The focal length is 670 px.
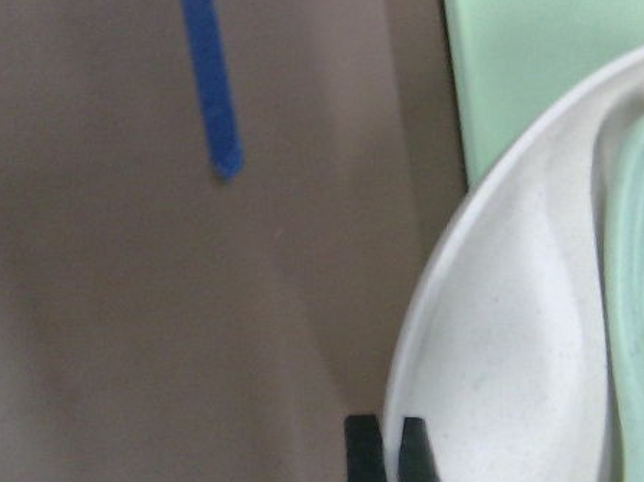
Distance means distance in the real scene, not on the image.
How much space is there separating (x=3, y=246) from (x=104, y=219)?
0.03 m

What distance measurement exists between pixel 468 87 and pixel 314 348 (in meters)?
0.11

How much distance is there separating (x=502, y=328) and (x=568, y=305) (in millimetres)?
22

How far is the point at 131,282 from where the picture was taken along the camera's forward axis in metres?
0.19

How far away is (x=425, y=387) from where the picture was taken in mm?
155

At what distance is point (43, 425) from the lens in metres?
0.18

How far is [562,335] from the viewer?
173 mm

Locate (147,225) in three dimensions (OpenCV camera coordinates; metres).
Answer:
(-0.051, -0.005, 0.197)

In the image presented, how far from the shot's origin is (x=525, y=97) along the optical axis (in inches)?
9.72

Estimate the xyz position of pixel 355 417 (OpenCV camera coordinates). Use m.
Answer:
(0.008, 0.042, 0.159)

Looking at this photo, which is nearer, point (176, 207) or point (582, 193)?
point (582, 193)

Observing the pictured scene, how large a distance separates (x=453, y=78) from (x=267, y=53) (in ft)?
0.23

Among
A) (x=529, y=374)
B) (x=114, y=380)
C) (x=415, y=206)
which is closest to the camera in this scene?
(x=529, y=374)

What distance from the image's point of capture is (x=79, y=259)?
18.8 centimetres

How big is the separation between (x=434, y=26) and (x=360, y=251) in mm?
84

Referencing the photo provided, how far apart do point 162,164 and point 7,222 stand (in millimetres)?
45

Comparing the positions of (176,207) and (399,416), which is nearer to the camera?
(399,416)

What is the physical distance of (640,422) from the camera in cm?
18.2

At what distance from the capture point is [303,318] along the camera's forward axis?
216mm

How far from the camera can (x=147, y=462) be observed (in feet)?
0.65

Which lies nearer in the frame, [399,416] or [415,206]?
[399,416]

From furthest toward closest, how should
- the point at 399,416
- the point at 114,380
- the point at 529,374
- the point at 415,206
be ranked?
the point at 415,206, the point at 114,380, the point at 529,374, the point at 399,416

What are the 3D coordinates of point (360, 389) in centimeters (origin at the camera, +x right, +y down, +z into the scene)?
(1.3, 5.0, 22.5)
